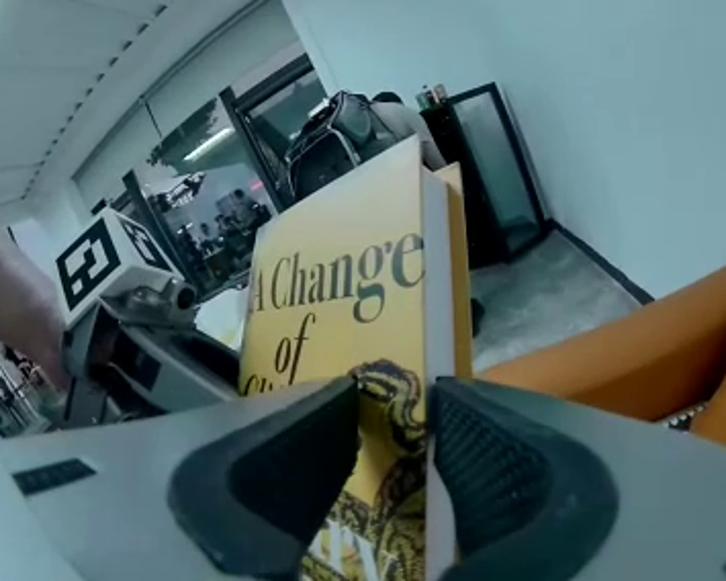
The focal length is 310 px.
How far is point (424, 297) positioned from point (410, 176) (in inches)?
1.86

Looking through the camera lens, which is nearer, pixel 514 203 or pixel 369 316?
pixel 369 316

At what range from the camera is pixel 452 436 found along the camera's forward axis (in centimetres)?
9.9

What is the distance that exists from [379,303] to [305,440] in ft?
0.176

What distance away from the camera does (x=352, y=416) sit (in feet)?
0.389

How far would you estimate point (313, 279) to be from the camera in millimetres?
140

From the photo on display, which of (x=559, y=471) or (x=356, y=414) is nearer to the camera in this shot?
(x=559, y=471)

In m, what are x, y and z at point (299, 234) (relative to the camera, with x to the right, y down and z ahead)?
(-0.031, -0.026, 0.148)

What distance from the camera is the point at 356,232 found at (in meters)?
0.127

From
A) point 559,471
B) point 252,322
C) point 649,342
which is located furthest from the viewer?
point 649,342

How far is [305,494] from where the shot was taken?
0.297 feet

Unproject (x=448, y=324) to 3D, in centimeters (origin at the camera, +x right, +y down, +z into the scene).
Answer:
(3.1, 1.3, 11.4)

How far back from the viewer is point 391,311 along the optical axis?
116mm

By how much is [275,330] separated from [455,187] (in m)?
0.108

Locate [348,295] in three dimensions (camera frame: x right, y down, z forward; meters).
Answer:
(-0.006, 0.002, 0.129)

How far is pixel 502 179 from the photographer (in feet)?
5.062

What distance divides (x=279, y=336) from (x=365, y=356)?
5.0cm

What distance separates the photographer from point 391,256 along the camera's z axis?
117 millimetres

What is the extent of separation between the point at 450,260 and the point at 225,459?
0.313ft

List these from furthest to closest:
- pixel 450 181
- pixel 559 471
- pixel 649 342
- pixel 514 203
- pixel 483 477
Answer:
pixel 514 203 > pixel 649 342 > pixel 450 181 > pixel 483 477 > pixel 559 471

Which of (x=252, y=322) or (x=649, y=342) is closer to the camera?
(x=252, y=322)

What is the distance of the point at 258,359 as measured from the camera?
0.526 feet

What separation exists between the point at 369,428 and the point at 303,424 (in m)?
0.038
